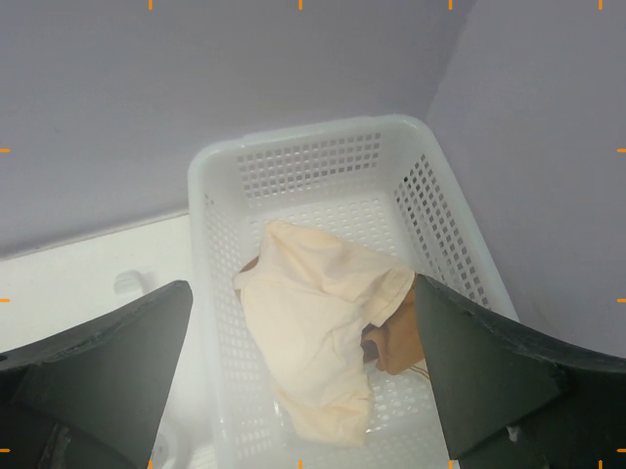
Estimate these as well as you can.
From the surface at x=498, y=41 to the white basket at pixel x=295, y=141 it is 21.0 cm.
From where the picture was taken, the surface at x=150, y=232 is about 47.5 cm away.
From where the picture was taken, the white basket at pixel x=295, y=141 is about 41.9 cm away.
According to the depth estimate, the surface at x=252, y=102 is 37.0 cm from the camera.
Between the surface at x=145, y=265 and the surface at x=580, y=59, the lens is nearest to the surface at x=580, y=59.
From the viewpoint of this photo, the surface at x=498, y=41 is 31.3 cm away.
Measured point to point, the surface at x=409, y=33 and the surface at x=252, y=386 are 36.1 cm apart.
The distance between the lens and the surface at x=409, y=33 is 35.0 cm.
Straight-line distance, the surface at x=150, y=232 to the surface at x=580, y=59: 45.1 cm.
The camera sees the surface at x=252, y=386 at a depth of 37.0 cm.
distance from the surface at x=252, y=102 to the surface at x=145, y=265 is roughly 23.2 cm
